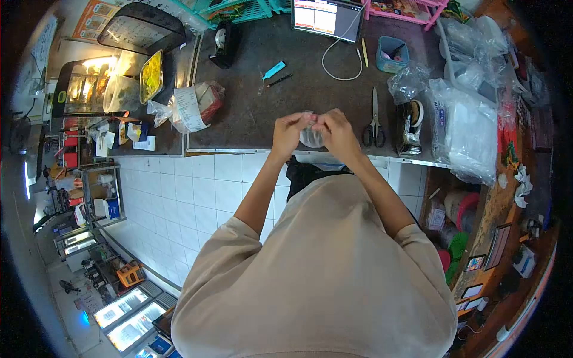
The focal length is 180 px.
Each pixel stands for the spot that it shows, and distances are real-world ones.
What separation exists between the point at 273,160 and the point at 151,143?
77.8 cm

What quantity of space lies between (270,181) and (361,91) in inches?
16.55

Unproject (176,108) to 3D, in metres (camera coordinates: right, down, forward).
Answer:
(-0.377, -0.241, 0.540)

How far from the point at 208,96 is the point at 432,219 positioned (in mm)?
1544

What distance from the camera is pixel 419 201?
1185 millimetres

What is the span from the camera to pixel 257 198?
1.238 feet

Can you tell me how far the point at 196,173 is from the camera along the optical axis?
165.8 cm

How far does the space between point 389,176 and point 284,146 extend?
3.818 ft

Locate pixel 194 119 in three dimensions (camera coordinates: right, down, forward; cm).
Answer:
(-31.3, -20.4, 57.2)

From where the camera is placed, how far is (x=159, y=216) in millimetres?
1905

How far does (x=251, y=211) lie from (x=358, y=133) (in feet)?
1.30

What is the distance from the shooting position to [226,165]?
1.55 meters

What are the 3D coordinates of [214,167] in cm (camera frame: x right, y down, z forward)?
(-62.0, -8.3, 157.6)

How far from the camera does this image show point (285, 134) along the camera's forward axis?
379 mm

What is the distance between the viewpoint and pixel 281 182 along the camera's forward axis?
135.3 cm

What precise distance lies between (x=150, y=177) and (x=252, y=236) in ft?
7.07

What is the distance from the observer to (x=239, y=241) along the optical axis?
347 mm

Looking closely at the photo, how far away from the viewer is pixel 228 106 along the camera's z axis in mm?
637
